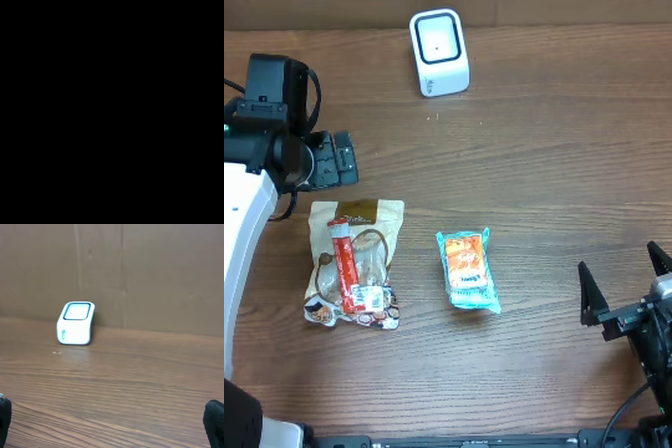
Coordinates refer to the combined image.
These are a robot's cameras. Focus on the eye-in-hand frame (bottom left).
### Looking at this photo, what's the depth of the brown cardboard wall seen at (191, 274)?
526 mm

### Looking at this photo, what's the depth of the spot at pixel (21, 428)?
308 mm

### Looking at this photo, what's the depth of the spot at pixel (88, 310)?
566 mm

### Looking at this photo, what's the depth of the spot at pixel (92, 433)?
297 mm

### Looking at this photo, what's the depth of the spot at pixel (58, 412)?
335 mm

### Looking at this photo, what's the depth of the spot at pixel (205, 347)?
521 mm

### how far away is the spot at pixel (86, 324) from the camera in this shot
526 mm

### Can you tell how far the spot at pixel (155, 308) is from the camera?
594 mm

